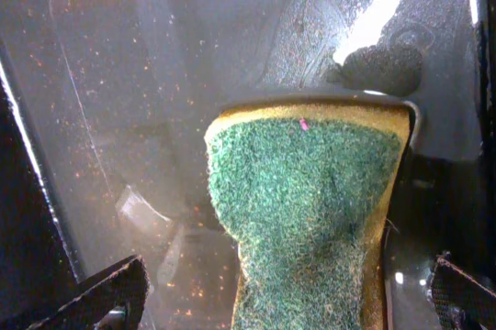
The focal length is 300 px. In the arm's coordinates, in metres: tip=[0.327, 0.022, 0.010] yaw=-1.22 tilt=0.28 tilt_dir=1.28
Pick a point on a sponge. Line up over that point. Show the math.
Sponge: pixel (304, 159)
Going straight down, the gripper lands at: (297, 247)
Gap right in the picture: about 0.004 m
Gap up in the picture: about 0.036 m
Picture right, in the arm's axes = (cos(yaw), sin(yaw)) = (cos(-1.22), sin(-1.22)) = (0.344, -0.939)
Picture up, in the arm's axes = (-sin(yaw), cos(yaw)) = (0.939, 0.344)
Move = gap right * picture right + gap up * picture up = 0.004 * (0.344, -0.939) + 0.036 * (0.939, 0.344) = (0.035, 0.009) m
New position = tip + move = (0.327, 0.022) + (0.035, 0.009) = (0.362, 0.031) m
Distance to move = sqrt(0.035^2 + 0.009^2) = 0.036 m
Already lined up (within 0.02 m)? 0.036 >= 0.02, so no
